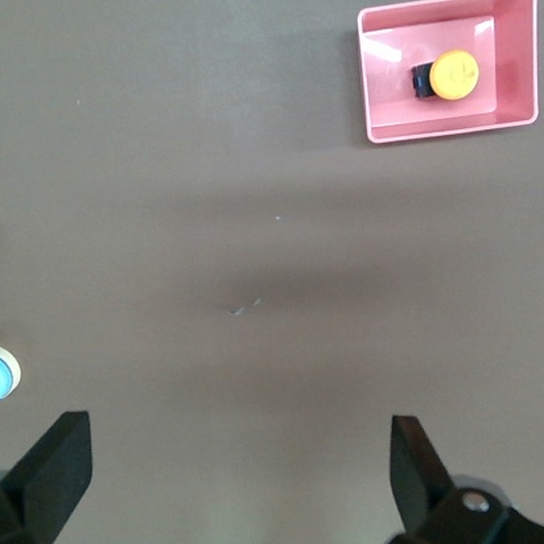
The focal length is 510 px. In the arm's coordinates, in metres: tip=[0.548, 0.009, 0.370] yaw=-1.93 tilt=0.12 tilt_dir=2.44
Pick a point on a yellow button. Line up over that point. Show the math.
Yellow button: pixel (453, 75)
Where the gripper would land: (279, 218)
Gap right in the image ≈ 0.146 m
Gap up in the image ≈ 0.133 m
Image right, in the arm's axes = (cos(yaw), sin(yaw)) = (cos(-1.93), sin(-1.93)) = (-0.352, -0.936)
Image up, in the arm's axes = (-sin(yaw), cos(yaw)) = (0.936, -0.352)
Move = gap right × image right + gap up × image up = 0.146 × (-0.352, -0.936) + 0.133 × (0.936, -0.352) = (0.073, -0.183) m
New position = tip + move = (0.548, 0.009) + (0.073, -0.183) = (0.621, -0.174) m
Length of the move = √(0.073² + (-0.183)²) = 0.197 m
Lined up already (within 0.02 m)? 0.197 ≥ 0.02, so no
